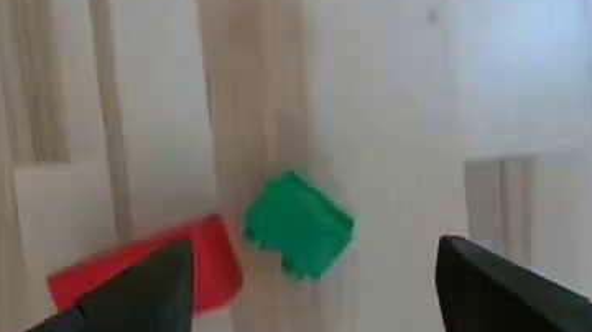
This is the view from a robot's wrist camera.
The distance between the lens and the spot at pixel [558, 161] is 0.187 metres.
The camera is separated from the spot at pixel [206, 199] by 0.207 metres.
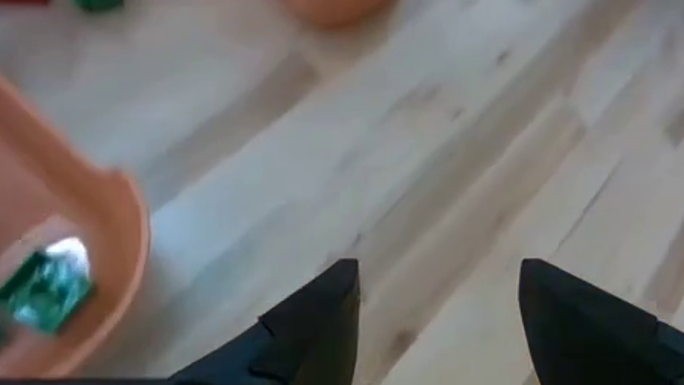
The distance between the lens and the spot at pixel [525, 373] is 0.357 metres.
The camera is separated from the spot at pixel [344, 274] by 0.101 metres.
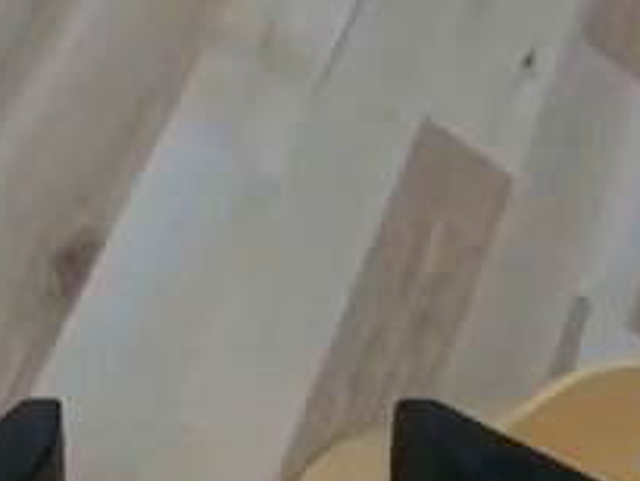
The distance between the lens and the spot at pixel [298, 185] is 0.362 metres.
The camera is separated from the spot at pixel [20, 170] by 0.309 metres.
